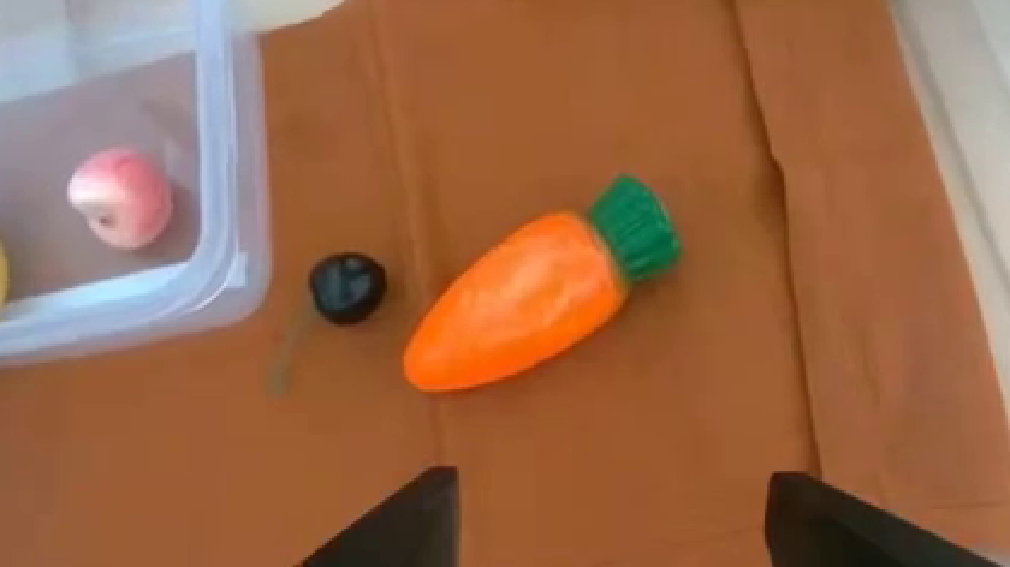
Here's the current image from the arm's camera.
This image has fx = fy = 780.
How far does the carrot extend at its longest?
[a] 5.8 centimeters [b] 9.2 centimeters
b
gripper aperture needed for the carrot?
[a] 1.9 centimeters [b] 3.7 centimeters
b
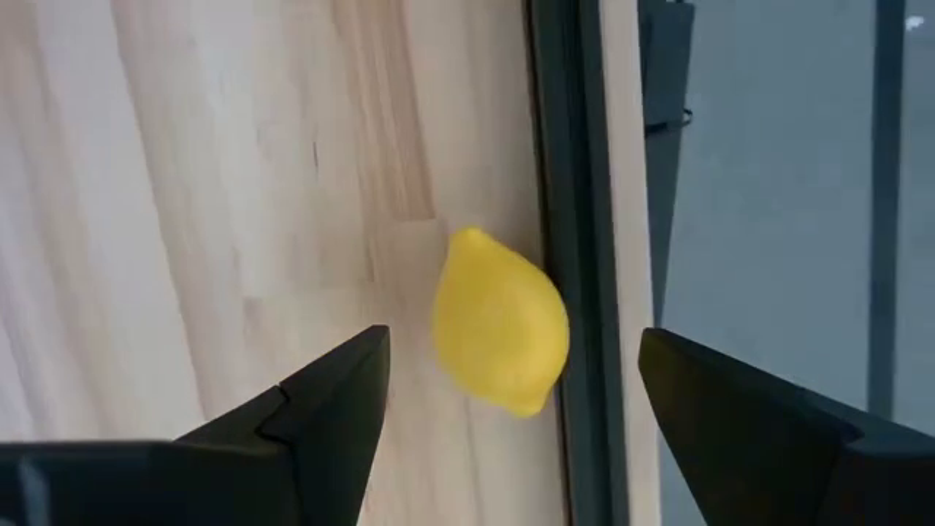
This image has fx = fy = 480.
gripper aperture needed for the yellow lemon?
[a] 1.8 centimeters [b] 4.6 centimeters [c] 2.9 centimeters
b
